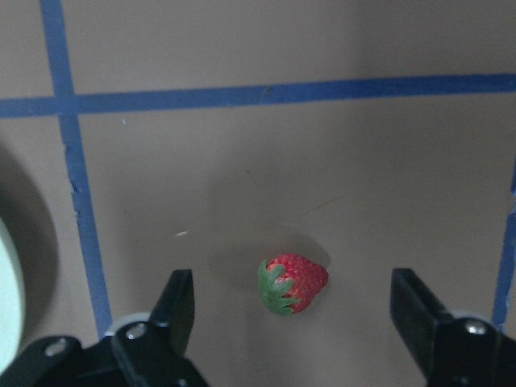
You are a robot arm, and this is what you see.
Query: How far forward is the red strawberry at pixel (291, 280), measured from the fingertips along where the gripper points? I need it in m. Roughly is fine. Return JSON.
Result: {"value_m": 0.03}
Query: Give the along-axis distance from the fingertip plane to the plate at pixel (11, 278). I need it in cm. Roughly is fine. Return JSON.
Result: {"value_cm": 2}
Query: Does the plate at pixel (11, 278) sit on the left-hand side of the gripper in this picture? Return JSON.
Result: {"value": true}
